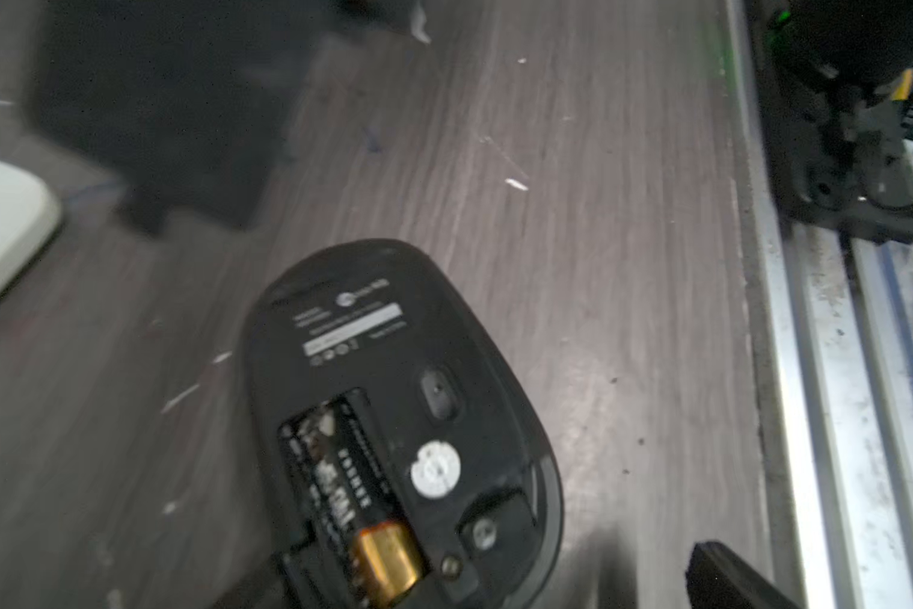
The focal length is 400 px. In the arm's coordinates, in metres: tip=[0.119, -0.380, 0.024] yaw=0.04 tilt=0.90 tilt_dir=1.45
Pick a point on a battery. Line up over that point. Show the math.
Battery: pixel (354, 493)
Going straight down, the gripper lands at: (493, 567)
Offset right in the picture ~ -0.031 m
Offset up in the picture ~ 0.014 m
Picture right, in the arm's axes = (cos(yaw), sin(yaw)) = (cos(0.04), sin(0.04)) = (0.999, 0.040)
Picture up, in the arm's axes = (-sin(yaw), cos(yaw)) = (-0.040, 0.999)
Move = offset right * picture right + offset up * picture up = -0.031 * (0.999, 0.040) + 0.014 * (-0.040, 0.999) = (-0.032, 0.013) m
Target = tip + move = (0.119, -0.380) + (-0.032, 0.013) = (0.087, -0.367) m
Length of the move = sqrt((-0.032)**2 + 0.013**2) = 0.035 m
Lined up before moving (within 0.02 m)? 0.035 >= 0.02, so no
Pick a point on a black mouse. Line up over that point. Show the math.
Black mouse: pixel (393, 366)
Going straight down, the gripper lands at: (493, 567)
Offset right in the picture ~ -0.026 m
Offset up in the picture ~ 0.040 m
Picture right, in the arm's axes = (cos(yaw), sin(yaw)) = (cos(0.04), sin(0.04)) = (0.999, 0.040)
Picture up, in the arm's axes = (-sin(yaw), cos(yaw)) = (-0.040, 0.999)
Move = offset right * picture right + offset up * picture up = -0.026 * (0.999, 0.040) + 0.040 * (-0.040, 0.999) = (-0.028, 0.039) m
Target = tip + move = (0.119, -0.380) + (-0.028, 0.039) = (0.091, -0.341) m
Length of the move = sqrt((-0.028)**2 + 0.039**2) = 0.048 m
Lined up before moving (within 0.02 m)? 0.048 >= 0.02, so no
